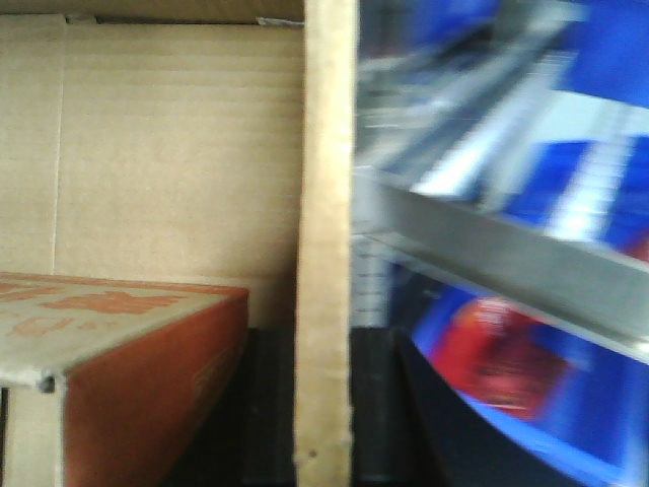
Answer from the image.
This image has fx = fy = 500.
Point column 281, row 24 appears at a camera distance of two hundred sixty-six millimetres.
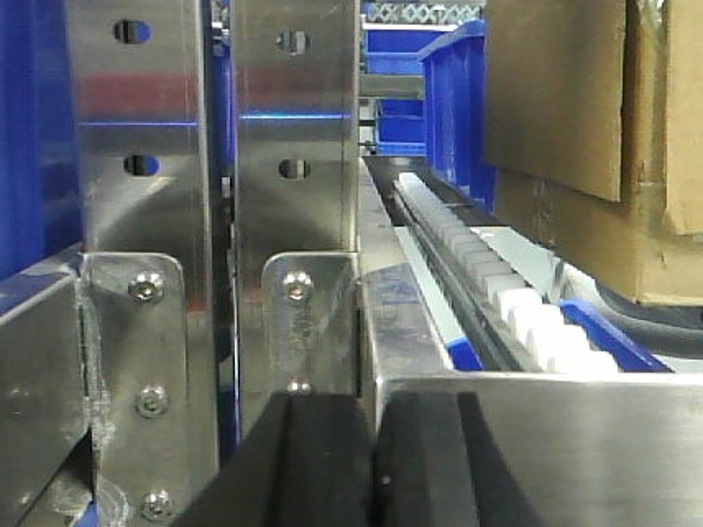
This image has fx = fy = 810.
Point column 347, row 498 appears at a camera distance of ninety millimetres.
